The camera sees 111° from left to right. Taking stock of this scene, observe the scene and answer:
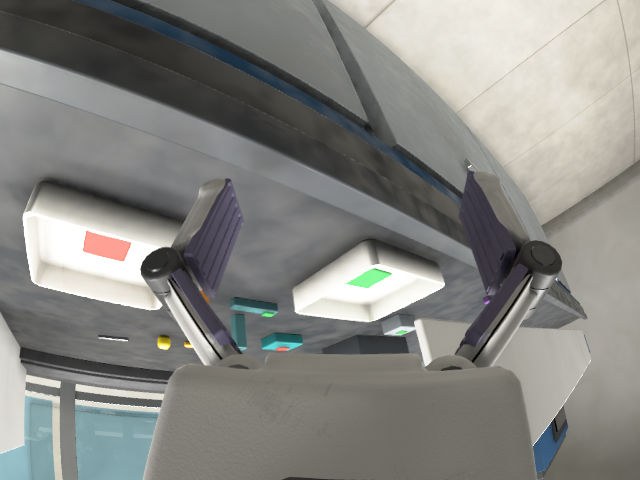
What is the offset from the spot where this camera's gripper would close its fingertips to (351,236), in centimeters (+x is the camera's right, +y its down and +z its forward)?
(1.5, 1.5, 15.1)

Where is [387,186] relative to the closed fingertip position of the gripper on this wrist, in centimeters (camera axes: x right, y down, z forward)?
(3.5, -1.9, 9.1)

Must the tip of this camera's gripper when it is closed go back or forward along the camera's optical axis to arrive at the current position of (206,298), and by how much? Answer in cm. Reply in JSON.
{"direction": "forward", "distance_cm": 18.5}

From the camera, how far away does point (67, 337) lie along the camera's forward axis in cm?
42.7

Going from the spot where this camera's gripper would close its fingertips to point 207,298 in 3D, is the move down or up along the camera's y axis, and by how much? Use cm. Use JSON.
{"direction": "down", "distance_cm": 7.9}

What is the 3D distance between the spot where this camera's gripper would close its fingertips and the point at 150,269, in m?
0.08

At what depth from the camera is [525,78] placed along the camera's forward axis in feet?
3.71

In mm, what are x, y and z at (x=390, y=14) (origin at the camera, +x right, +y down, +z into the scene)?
(231, -739, 887)

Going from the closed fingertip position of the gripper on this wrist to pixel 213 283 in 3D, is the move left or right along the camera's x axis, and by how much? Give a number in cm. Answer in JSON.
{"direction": "left", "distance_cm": 5.1}

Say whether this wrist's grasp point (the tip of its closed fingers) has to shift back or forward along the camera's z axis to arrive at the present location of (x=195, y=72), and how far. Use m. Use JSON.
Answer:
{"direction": "forward", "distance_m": 0.020}

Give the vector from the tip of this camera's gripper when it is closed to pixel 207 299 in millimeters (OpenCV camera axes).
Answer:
(-129, 80, 189)

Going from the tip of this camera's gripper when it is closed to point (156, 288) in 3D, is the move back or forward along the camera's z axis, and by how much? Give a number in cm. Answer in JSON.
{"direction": "back", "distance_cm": 3.8}

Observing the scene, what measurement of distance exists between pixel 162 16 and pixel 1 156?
15.7 centimetres

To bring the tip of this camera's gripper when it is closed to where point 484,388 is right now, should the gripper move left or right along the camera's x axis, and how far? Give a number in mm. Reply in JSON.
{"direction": "right", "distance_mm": 17}

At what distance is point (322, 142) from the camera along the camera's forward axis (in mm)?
205

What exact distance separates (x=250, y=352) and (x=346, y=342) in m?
0.18

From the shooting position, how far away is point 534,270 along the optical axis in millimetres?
82

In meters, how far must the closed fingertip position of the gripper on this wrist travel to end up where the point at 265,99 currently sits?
0.10
